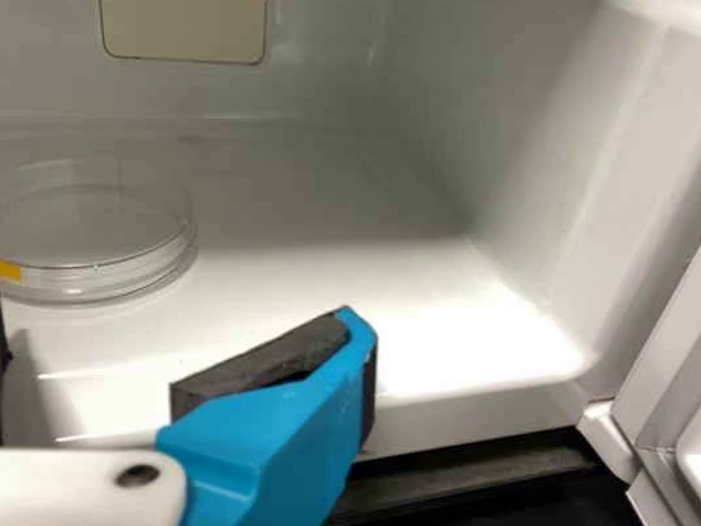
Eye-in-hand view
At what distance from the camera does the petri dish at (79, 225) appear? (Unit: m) 0.26 meters
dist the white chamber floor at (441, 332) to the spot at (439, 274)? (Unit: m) 0.04 meters
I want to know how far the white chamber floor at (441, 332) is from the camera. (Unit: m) 0.24 meters
